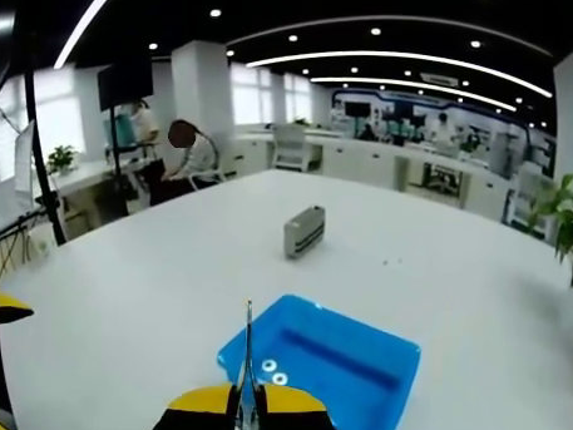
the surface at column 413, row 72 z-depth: 4787 mm
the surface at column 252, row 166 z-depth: 3499 mm
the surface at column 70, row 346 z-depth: 235 mm
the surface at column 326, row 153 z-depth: 2820 mm
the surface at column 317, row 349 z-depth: 277 mm
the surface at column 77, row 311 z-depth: 302 mm
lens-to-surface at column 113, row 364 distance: 227 mm
